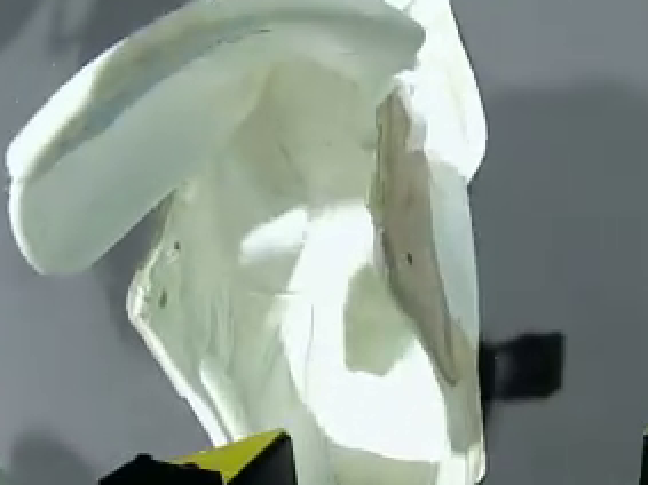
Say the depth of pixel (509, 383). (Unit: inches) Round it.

Approx. 8 inches.

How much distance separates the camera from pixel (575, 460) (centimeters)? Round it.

Approx. 20 centimeters.

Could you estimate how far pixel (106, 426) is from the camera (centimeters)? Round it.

Approx. 26 centimeters.

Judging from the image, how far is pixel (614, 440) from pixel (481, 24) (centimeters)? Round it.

Approx. 21 centimeters.

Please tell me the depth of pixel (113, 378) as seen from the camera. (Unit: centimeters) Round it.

Approx. 26 centimeters.

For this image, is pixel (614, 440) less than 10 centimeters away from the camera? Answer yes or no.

No.

